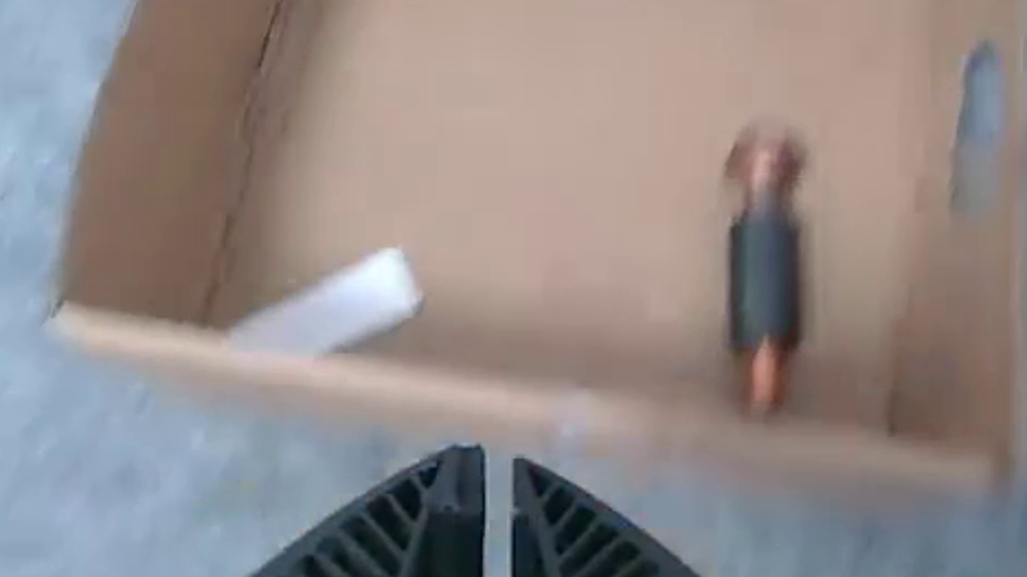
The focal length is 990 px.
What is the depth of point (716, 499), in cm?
24.8
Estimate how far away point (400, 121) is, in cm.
27.9
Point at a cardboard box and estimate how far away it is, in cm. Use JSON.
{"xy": [477, 31], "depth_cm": 28.7}
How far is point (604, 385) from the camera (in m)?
0.254
